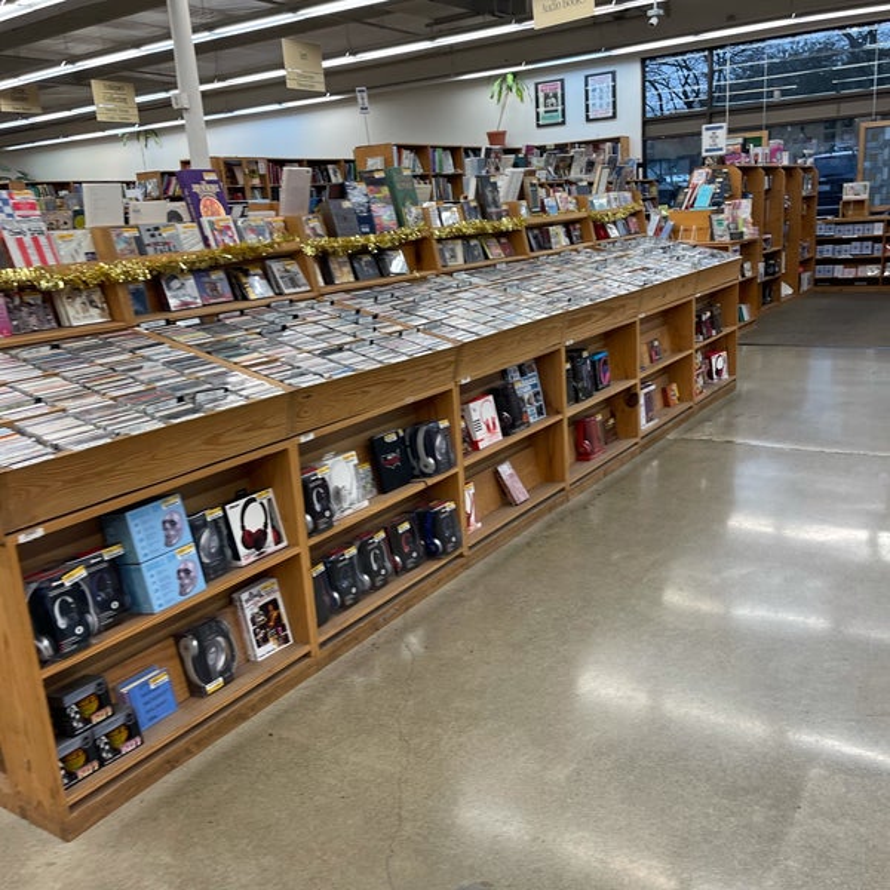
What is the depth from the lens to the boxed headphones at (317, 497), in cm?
333.4
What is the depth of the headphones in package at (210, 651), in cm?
299.2
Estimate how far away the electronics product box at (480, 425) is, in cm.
442.2
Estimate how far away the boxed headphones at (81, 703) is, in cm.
253.9
